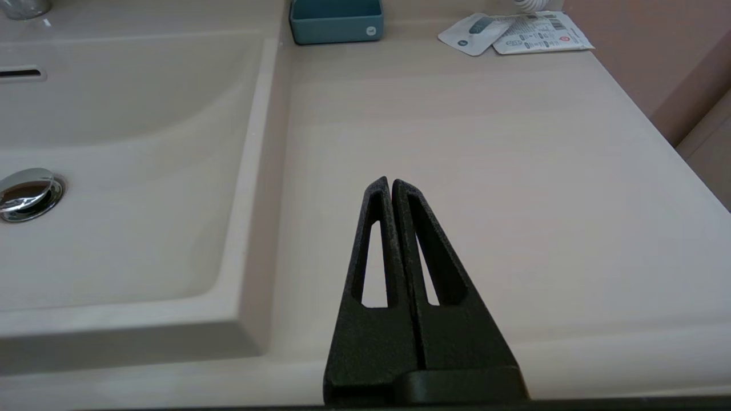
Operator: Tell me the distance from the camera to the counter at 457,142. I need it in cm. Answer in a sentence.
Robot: The counter at 457,142 has a depth from the camera of 36.5 cm.
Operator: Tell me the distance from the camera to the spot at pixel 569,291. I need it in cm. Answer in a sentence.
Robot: The spot at pixel 569,291 has a depth from the camera of 26.8 cm.
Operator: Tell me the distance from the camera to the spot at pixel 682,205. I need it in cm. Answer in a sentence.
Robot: The spot at pixel 682,205 has a depth from the camera of 31.3 cm.
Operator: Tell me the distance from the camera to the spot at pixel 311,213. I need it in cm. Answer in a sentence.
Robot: The spot at pixel 311,213 has a depth from the camera of 31.7 cm.
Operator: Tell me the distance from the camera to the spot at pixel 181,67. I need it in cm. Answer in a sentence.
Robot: The spot at pixel 181,67 has a depth from the camera of 41.0 cm.
